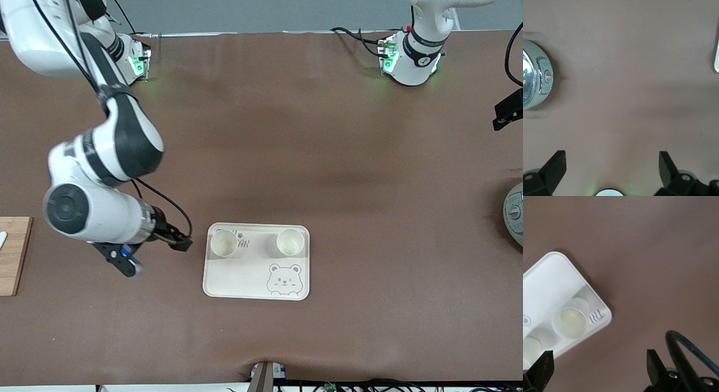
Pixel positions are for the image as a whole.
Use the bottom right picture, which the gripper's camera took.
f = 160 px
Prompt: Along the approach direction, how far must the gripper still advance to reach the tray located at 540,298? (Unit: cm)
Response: 22.9

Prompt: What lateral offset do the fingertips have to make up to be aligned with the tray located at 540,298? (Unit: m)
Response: 0.158 to the left

